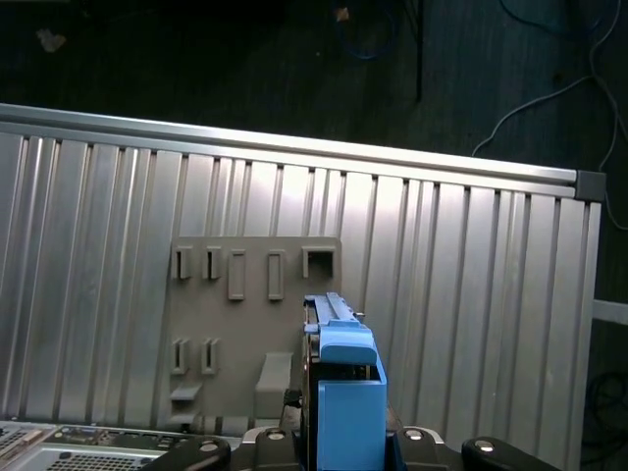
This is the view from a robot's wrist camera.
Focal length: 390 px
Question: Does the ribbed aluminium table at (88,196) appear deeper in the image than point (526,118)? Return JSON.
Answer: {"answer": false}

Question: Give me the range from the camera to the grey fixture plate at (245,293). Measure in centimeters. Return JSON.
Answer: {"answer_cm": 46.8}

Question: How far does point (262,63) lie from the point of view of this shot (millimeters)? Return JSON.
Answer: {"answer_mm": 1290}

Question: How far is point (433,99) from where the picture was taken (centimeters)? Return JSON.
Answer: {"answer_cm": 128.0}

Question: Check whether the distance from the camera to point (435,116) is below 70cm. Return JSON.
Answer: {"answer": false}

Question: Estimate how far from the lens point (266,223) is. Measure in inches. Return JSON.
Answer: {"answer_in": 18.9}

